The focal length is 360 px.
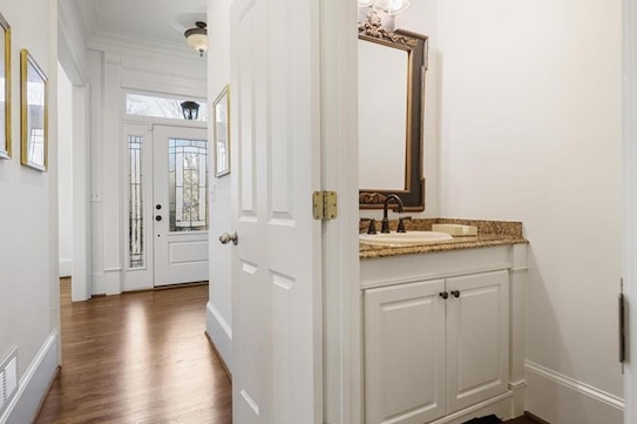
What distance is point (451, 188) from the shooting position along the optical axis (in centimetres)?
235

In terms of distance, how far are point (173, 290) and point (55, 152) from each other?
2.51 metres

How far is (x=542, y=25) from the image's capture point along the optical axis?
184 centimetres

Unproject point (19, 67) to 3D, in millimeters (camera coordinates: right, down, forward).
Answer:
(-1429, -690, 1606)

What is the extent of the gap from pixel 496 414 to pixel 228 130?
2128 mm

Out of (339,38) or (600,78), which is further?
(600,78)

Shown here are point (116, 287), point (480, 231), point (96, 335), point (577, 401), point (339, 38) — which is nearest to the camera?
point (339, 38)

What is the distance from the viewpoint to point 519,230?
2.01 meters

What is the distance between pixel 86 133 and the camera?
3839 millimetres

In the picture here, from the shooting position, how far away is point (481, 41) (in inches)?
83.4

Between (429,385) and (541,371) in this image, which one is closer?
(429,385)

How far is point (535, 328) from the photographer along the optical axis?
6.41 feet

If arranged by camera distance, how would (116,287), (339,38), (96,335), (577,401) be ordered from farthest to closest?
(116,287)
(96,335)
(577,401)
(339,38)

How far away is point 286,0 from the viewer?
1.26 metres

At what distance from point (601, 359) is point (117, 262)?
434 centimetres

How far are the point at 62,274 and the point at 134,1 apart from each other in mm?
3931

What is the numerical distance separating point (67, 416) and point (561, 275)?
102 inches

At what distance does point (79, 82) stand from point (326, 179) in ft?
12.5

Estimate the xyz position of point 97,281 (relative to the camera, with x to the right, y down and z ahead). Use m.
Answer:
(-2.55, 0.79, 4.02)

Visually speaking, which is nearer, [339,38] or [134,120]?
[339,38]

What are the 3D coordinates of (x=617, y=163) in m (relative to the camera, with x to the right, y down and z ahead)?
(1.28, -0.21, 1.62)

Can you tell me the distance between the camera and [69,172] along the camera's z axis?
16.8ft

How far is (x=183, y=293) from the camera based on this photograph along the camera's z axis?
431cm
